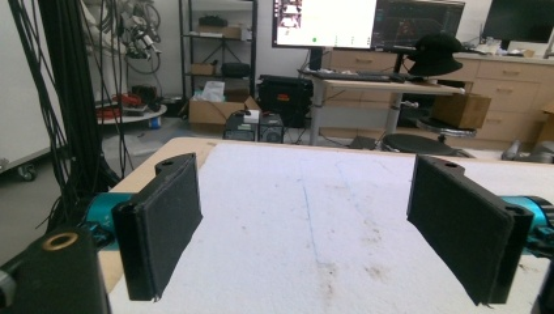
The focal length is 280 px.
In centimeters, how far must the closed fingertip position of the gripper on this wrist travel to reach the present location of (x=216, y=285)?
12.3

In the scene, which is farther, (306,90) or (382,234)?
(306,90)

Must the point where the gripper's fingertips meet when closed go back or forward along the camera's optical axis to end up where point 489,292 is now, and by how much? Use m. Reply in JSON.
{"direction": "back", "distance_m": 0.044}

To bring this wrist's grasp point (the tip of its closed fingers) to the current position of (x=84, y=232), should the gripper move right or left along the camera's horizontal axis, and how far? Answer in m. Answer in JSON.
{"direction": "left", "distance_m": 0.052}

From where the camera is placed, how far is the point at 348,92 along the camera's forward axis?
2557 mm

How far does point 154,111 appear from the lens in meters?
2.62

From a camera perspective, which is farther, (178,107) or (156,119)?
(178,107)

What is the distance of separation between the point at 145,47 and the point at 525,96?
11.104 ft

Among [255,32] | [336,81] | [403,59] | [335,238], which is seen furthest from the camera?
[255,32]

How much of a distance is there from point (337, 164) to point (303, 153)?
2.30 inches

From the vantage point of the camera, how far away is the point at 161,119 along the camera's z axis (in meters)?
2.86

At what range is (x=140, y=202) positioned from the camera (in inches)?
2.65

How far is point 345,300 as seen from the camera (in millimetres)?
188

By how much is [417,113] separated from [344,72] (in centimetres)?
70.8

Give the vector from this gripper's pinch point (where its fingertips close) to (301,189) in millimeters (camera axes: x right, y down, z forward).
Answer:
(18, 30, 216)

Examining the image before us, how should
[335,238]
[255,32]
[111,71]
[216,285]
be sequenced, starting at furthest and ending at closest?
1. [255,32]
2. [111,71]
3. [335,238]
4. [216,285]

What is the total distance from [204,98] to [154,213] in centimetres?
255.3

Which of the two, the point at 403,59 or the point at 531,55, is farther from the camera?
the point at 531,55

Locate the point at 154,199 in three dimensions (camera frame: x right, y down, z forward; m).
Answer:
(-0.030, 0.011, 0.070)

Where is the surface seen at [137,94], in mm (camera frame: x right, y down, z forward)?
(-1350, -599, 2737)

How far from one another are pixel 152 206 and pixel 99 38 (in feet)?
8.01

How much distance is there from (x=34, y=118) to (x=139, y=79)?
147.7 cm

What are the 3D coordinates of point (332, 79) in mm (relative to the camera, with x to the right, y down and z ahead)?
(293, -411, 1503)

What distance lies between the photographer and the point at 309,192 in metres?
0.32

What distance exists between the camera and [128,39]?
8.037ft

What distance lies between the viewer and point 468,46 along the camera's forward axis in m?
2.52

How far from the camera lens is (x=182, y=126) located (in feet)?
8.86
